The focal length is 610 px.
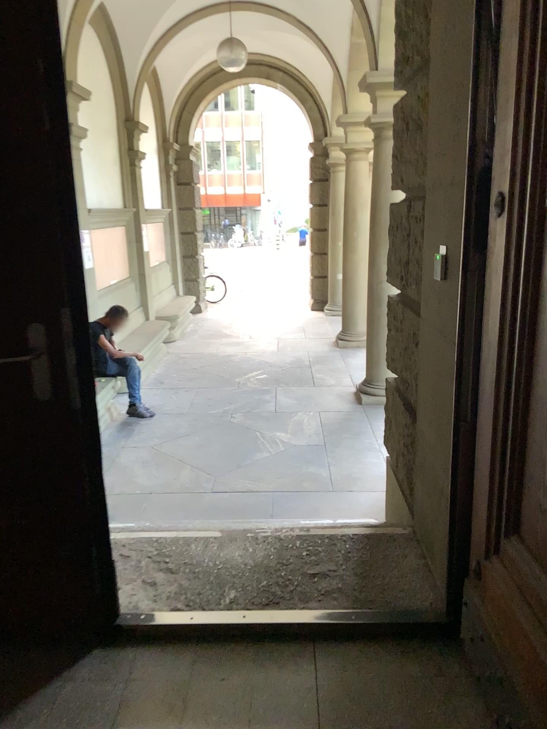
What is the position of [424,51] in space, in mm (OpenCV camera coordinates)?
(652, -1307, 2596)

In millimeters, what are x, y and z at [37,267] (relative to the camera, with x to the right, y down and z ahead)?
(-691, -261, 1781)

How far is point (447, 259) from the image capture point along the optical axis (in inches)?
80.9

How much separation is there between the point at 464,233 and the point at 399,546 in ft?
4.50

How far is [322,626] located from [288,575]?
311 millimetres

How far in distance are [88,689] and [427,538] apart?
1388mm

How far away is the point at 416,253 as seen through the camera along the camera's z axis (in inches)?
110

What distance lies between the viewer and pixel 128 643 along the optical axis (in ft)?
6.86

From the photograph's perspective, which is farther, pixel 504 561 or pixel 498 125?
pixel 504 561

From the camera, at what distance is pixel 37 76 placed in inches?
65.4

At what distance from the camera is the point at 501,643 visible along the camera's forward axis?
160 cm

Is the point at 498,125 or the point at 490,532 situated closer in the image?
the point at 498,125

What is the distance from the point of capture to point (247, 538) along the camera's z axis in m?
2.66

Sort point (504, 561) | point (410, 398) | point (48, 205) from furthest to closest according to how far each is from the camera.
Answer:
1. point (410, 398)
2. point (48, 205)
3. point (504, 561)

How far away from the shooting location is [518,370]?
153 cm

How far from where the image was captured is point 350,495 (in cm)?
462

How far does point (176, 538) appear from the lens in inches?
106

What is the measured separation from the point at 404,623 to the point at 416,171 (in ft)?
6.26

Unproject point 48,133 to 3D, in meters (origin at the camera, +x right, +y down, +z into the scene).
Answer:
(-0.63, -0.62, 1.70)

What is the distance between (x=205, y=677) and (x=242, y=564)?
57 centimetres

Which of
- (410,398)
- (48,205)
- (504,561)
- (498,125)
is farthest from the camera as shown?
(410,398)

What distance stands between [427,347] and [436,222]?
55 cm

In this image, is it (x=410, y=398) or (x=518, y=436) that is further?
(x=410, y=398)
